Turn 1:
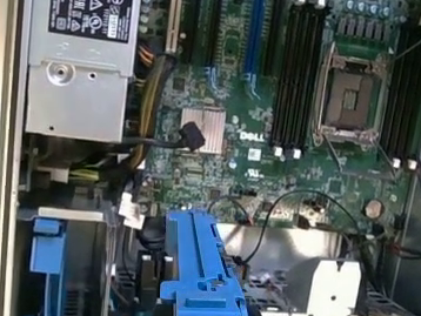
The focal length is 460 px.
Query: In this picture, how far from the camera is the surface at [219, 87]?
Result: 47.3 cm.
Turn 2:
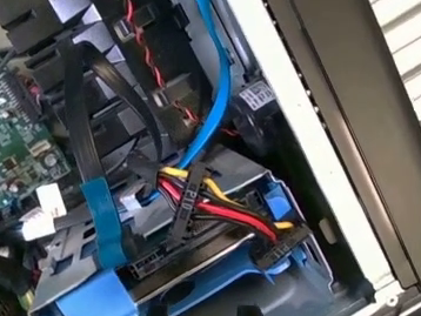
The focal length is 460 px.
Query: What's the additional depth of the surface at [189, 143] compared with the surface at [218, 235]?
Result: 4.2 cm.
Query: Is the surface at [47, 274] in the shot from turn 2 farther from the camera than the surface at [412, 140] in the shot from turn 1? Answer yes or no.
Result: No.
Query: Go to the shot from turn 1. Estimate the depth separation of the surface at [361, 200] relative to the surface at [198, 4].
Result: 8.1 cm.
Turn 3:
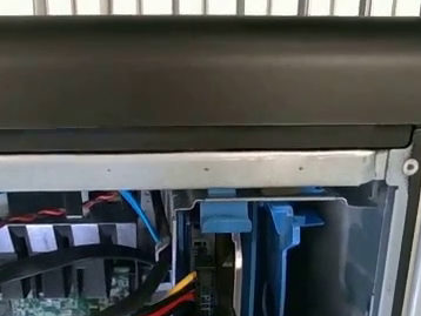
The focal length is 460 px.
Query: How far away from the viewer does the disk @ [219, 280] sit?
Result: 16.3 cm.
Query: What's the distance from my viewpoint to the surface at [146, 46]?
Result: 12.7 cm.
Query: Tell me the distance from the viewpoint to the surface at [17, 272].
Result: 17.3 cm.
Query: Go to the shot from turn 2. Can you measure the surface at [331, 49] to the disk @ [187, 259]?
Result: 9.5 cm.
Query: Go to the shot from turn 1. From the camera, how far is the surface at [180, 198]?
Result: 47.8 cm.
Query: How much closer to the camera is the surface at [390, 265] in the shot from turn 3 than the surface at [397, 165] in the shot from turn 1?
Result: 36.7 cm.
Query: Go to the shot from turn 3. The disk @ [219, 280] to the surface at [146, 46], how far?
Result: 8.5 cm.
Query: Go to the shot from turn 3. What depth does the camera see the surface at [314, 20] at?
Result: 13.8 cm.
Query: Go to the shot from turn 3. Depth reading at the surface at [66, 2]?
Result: 28.1 cm.
